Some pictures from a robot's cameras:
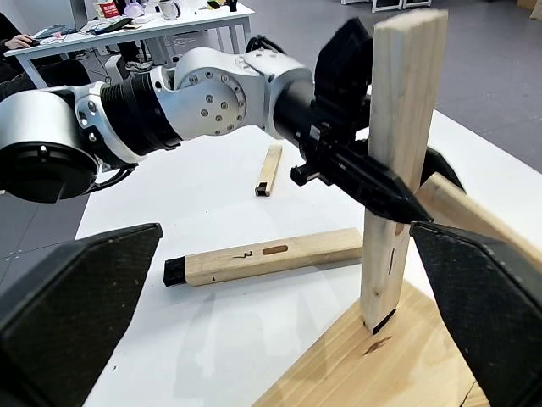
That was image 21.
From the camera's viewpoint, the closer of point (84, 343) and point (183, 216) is point (84, 343).
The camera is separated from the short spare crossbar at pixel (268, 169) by 44 centimetres.
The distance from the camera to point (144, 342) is 27 centimetres.
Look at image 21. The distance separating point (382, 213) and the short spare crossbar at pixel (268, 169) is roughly 31 centimetres.
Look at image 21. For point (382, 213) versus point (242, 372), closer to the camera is point (382, 213).
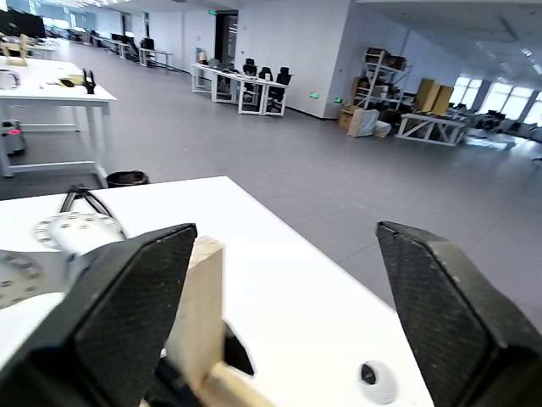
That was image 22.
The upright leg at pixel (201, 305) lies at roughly 15 centimetres from the camera.
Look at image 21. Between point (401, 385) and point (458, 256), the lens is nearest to point (458, 256).
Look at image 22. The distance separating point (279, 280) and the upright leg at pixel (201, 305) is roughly 34 centimetres.
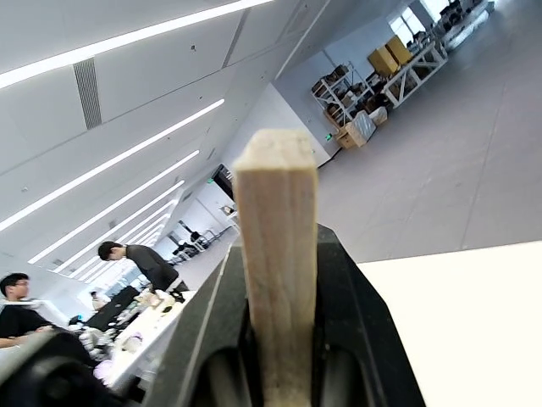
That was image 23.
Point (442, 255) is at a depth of 46 centimetres.
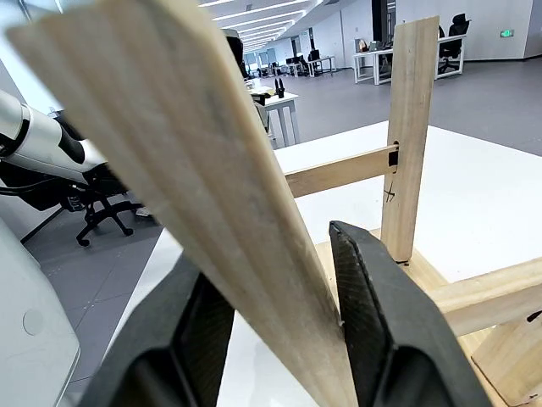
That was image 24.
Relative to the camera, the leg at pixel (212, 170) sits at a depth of 5 centimetres.
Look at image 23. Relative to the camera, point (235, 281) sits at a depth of 7 centimetres.
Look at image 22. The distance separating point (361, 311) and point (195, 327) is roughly 37 centimetres.
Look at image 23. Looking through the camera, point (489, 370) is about 28 centimetres away.
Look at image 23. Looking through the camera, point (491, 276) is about 36 centimetres away.
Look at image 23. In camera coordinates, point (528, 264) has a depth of 34 centimetres.
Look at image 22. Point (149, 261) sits 7 centimetres from the camera.
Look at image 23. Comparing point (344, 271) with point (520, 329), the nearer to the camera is point (344, 271).
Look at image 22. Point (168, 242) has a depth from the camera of 8 centimetres.
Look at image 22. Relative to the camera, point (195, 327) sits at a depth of 15 centimetres.
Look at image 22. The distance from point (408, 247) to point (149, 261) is 7 centimetres.
